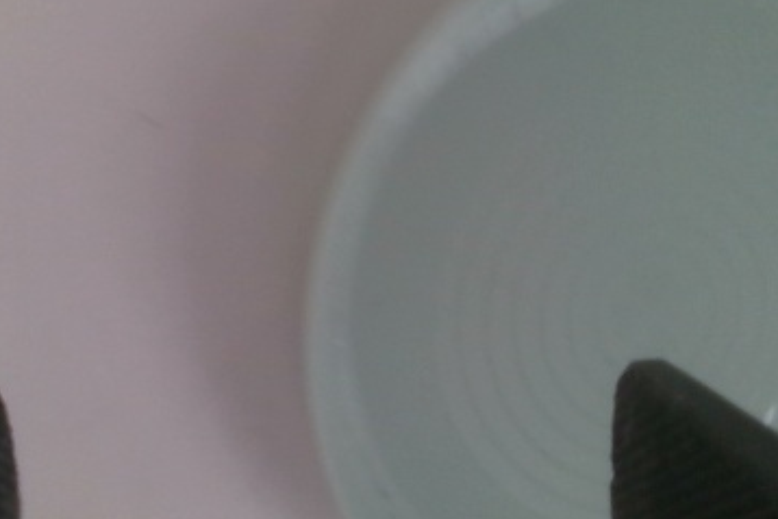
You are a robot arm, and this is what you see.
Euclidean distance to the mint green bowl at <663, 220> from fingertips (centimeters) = 14.6
